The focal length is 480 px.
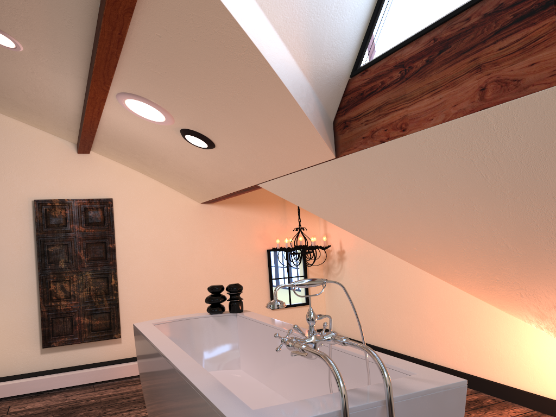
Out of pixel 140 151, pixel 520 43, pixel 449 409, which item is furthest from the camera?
pixel 140 151

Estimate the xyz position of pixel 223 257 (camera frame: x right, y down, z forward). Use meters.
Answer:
(-0.55, 0.30, 4.89)

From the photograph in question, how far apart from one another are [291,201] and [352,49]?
1.21m

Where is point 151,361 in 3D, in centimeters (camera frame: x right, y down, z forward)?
(-68, 72, 259)

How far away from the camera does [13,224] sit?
13.5 ft

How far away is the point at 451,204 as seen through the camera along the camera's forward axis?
2.06 metres

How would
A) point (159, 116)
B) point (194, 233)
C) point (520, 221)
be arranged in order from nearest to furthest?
point (520, 221), point (159, 116), point (194, 233)

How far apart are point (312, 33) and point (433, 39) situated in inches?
20.3

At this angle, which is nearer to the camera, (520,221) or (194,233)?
(520,221)

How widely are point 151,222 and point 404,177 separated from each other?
9.91ft

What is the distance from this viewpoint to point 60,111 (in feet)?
11.5

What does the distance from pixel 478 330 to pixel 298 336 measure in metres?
1.58

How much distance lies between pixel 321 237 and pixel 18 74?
3.32m

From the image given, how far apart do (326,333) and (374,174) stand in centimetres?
91

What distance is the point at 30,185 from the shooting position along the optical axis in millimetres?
4194

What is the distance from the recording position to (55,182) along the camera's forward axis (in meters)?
4.28

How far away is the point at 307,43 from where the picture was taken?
2.08 m

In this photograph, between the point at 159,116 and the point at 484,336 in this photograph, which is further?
the point at 484,336

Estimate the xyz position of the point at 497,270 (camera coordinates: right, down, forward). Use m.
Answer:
(0.98, 0.19, 2.16)

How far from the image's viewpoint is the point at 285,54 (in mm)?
2034

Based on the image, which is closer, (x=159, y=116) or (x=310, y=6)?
(x=310, y=6)

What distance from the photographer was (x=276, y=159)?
2.83m

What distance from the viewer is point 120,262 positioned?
4471 mm
